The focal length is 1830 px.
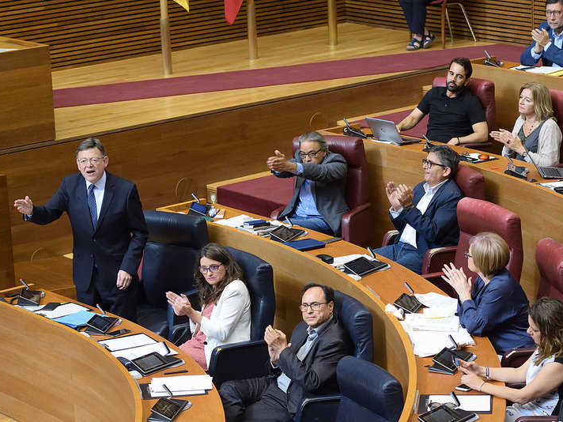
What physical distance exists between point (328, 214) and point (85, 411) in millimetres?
3068

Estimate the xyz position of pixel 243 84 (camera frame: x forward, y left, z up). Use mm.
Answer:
(14593, 299, 1003)

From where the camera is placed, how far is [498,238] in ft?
23.9

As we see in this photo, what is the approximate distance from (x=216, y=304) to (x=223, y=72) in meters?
7.73

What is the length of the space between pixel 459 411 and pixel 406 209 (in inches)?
146

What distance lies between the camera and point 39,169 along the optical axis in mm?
11514

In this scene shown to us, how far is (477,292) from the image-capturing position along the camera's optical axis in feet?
24.2

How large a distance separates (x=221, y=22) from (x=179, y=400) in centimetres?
1192

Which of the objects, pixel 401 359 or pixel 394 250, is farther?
pixel 394 250

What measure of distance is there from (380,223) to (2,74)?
2518 millimetres

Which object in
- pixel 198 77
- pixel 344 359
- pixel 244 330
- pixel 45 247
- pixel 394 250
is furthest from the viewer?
pixel 198 77

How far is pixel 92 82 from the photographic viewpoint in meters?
15.4

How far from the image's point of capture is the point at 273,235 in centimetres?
935

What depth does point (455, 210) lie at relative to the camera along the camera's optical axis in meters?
9.38

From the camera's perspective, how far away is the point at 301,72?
50.4ft

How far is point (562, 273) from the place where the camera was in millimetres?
7274

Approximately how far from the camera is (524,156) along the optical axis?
34.2 ft

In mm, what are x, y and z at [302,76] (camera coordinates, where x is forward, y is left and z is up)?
(15063, -172, 1107)

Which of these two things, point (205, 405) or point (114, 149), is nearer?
point (205, 405)

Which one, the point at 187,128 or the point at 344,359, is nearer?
the point at 344,359

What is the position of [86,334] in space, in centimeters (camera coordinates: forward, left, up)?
(773, 82, -52)

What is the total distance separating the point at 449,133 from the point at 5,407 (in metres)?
3.99

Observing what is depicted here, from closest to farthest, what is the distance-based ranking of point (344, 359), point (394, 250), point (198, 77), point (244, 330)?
point (344, 359)
point (244, 330)
point (394, 250)
point (198, 77)
